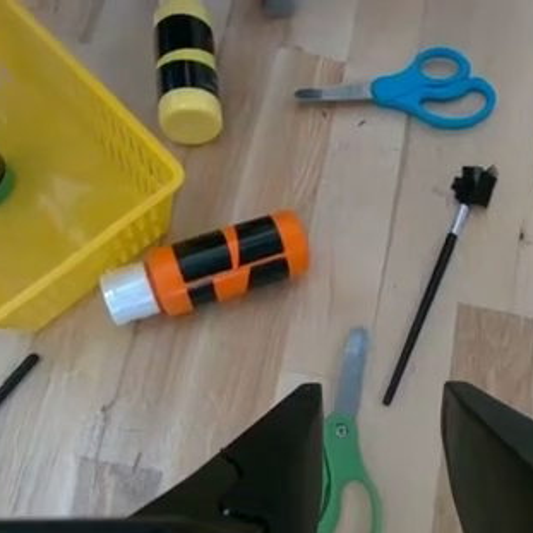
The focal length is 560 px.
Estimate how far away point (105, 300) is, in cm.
25.7
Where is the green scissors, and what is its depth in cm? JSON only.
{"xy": [345, 470], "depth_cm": 26.9}
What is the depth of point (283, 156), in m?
0.323
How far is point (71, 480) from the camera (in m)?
0.256
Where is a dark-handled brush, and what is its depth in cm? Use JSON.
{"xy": [475, 185], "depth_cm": 32.5}
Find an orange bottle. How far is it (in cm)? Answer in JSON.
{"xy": [204, 271], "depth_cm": 26.2}
